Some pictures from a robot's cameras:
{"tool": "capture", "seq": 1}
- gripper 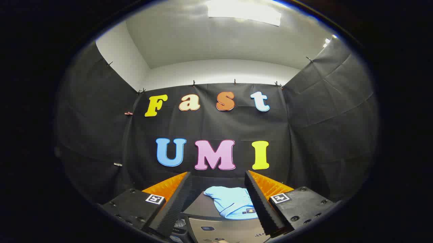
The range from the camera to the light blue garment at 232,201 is 33.8 centimetres.
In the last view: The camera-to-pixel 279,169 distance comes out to 82.6 centimetres.
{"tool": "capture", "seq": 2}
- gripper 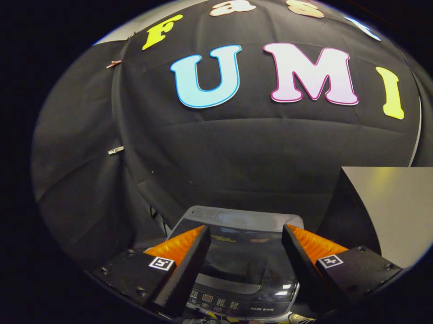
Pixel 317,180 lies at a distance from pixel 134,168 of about 103.9 centimetres.
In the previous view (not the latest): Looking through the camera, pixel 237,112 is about 108.3 centimetres away.
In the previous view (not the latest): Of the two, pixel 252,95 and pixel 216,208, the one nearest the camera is pixel 216,208.
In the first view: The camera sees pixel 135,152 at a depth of 91.9 centimetres.
